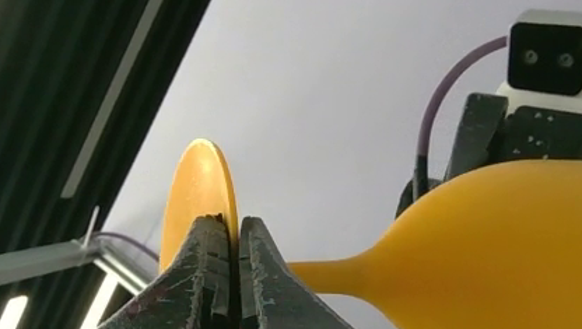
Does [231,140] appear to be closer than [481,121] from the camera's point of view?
No

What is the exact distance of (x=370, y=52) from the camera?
864 millimetres

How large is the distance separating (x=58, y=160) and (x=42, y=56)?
0.544m

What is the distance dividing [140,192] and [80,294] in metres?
2.675

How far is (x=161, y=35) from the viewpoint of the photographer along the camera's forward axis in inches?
105.23

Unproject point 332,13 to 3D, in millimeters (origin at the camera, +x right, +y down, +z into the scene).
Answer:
(59, -221, 884)

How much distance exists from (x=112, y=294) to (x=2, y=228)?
1184 mm

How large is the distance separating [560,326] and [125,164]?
296.6 cm

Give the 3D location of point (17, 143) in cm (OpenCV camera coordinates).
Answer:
(-110.0, -8.5, 235.7)

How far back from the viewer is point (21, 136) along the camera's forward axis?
2.356m

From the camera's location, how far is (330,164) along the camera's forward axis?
89.1 cm

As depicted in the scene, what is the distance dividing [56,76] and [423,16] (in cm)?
186.8

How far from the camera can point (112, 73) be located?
2565 millimetres

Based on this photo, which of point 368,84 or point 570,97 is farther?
point 368,84

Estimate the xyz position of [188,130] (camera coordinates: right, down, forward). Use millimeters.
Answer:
(-169, -55, 981)

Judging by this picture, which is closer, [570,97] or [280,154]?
[570,97]

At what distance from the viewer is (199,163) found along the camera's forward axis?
0.560 ft

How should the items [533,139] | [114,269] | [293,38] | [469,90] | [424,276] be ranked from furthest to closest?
[114,269] → [293,38] → [469,90] → [533,139] → [424,276]

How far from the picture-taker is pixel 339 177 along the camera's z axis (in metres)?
0.887

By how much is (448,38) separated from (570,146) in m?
0.539

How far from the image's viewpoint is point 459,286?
0.168 meters

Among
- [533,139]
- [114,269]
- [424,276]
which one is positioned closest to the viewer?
[424,276]

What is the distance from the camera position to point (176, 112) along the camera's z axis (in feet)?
3.240
